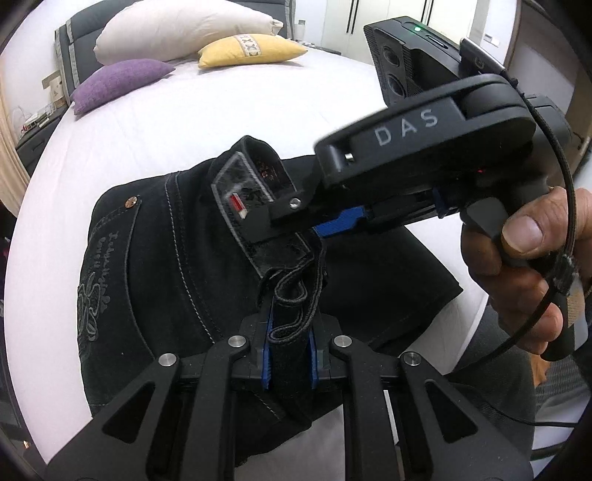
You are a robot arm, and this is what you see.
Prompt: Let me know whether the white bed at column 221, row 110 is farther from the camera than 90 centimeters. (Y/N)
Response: N

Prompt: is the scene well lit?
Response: yes, it's bright and the main items are easy to see.

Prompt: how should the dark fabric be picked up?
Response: pinch a fold and lift gently

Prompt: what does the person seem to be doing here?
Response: handling dark clothing with a gripper

